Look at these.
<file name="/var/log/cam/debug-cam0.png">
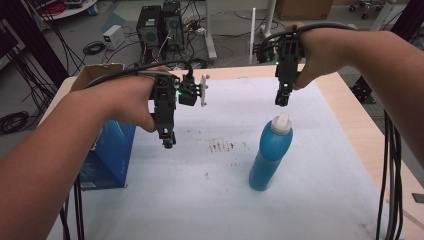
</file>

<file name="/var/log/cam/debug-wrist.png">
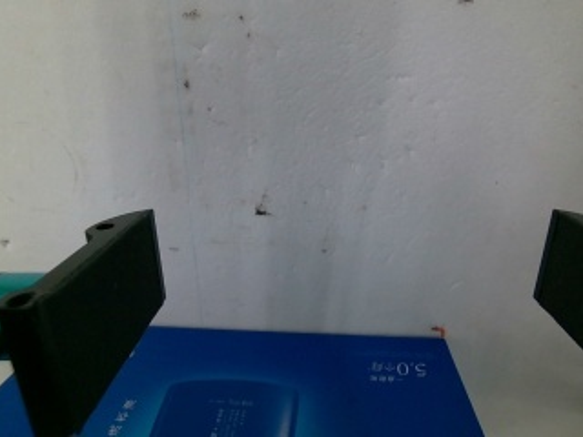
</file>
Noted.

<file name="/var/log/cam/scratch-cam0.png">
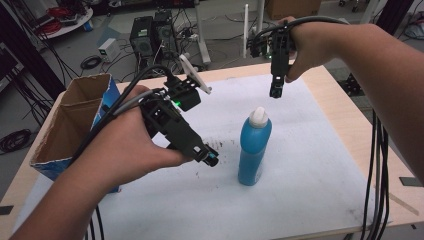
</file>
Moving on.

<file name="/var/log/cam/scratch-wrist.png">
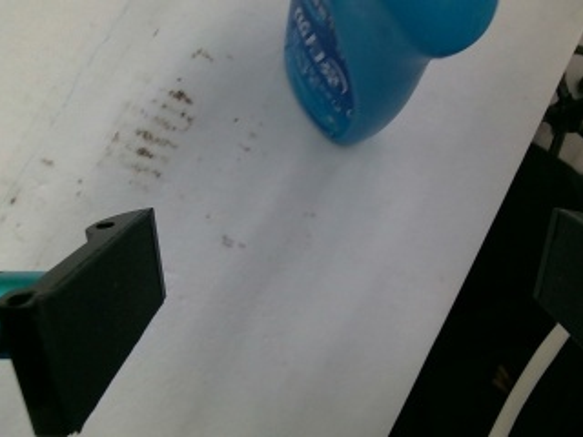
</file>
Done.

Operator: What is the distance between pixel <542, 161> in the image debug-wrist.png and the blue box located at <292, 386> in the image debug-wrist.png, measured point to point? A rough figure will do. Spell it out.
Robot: one hundred seventy-eight millimetres
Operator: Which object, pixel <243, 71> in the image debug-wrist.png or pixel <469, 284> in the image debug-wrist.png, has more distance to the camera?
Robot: pixel <469, 284> in the image debug-wrist.png
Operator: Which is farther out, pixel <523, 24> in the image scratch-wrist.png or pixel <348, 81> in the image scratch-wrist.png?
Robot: pixel <523, 24> in the image scratch-wrist.png
